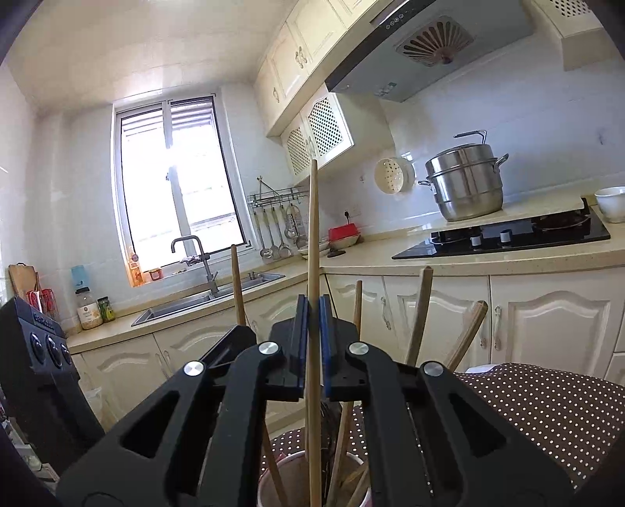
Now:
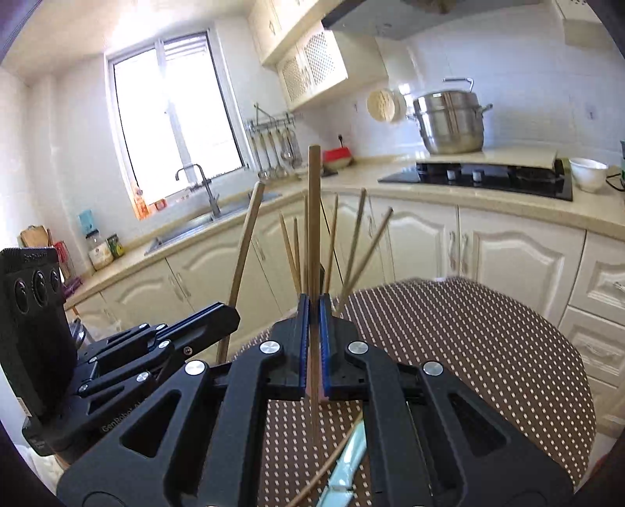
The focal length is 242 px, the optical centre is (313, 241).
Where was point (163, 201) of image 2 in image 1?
[158, 271]
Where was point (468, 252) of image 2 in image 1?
[503, 326]
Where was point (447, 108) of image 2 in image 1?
[463, 165]
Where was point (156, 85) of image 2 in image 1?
[161, 147]
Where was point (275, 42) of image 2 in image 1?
[280, 110]
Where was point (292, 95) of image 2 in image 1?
[297, 168]
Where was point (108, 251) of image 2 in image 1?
[97, 313]
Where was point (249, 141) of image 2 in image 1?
[251, 217]
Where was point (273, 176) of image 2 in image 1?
[276, 255]
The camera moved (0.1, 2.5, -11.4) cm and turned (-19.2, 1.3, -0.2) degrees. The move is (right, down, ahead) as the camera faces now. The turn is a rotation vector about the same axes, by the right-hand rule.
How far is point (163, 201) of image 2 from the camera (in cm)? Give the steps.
In image 1: (158, 271)
Lens distortion: too large to triangulate
Depth ≈ 134.4 cm
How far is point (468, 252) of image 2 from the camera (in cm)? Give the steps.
In image 1: (503, 326)
Lens distortion: too large to triangulate
Depth ≈ 60.3 cm
